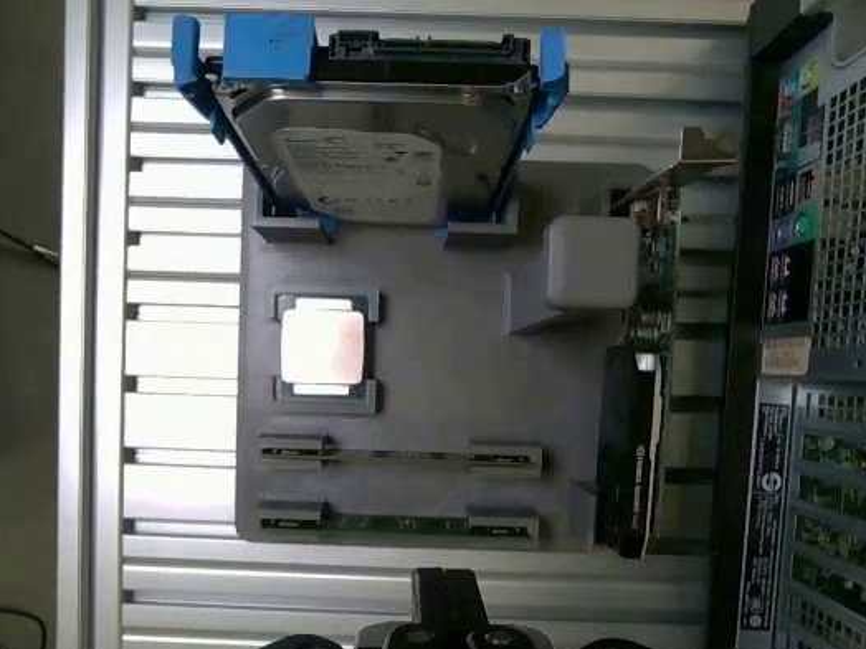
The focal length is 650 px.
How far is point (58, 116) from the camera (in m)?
1.16
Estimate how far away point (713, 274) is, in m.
0.35
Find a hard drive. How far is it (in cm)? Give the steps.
Location: (364, 127)
Opposite edges: (202, 112), (537, 129)
Span in pixels = √((537 − 202)² + (129 − 112)²) = 335 px
True span ≈ 11.1 cm
Distance from the camera = focal length × true span / span in pixels = 650 × 11.1 / 335 = 21.5 cm
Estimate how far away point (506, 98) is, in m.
0.20
